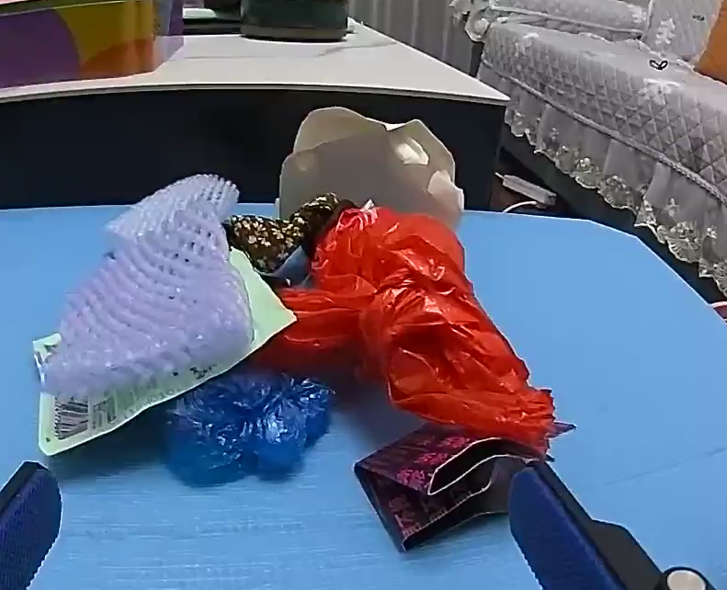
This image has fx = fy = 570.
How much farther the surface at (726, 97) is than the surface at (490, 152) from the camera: 464mm.
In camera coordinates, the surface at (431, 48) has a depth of 2183mm.
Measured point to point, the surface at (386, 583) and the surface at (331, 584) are 20mm apart.
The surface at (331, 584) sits 181mm from the camera.
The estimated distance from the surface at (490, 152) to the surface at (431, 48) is 1955mm.
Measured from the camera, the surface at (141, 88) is 379mm away.
